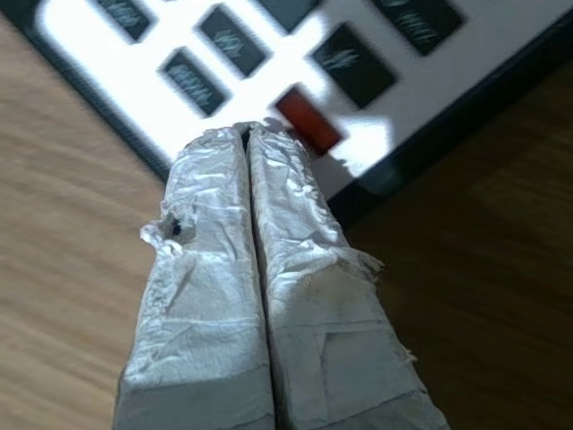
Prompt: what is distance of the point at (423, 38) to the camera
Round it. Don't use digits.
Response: eleven centimetres

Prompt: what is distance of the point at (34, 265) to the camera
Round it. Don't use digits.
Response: eighteen centimetres

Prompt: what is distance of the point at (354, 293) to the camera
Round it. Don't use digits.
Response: nine centimetres

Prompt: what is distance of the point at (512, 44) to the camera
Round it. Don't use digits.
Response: eleven centimetres

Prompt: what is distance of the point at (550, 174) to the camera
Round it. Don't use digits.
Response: fifteen centimetres

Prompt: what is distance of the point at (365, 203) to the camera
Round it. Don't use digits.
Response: thirteen centimetres

